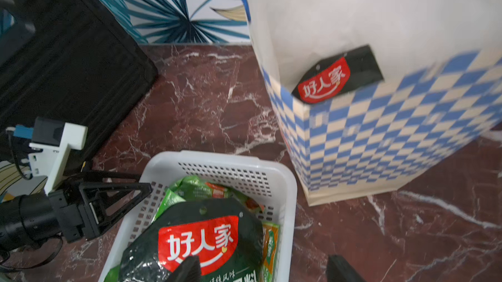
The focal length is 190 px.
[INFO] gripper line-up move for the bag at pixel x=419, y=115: right by 11cm / up by 6cm
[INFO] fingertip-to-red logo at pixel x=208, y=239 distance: 16cm
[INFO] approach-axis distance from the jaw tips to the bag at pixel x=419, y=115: 6cm
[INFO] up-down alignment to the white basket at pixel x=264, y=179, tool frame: down by 8cm
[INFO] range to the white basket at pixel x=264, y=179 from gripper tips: 21cm
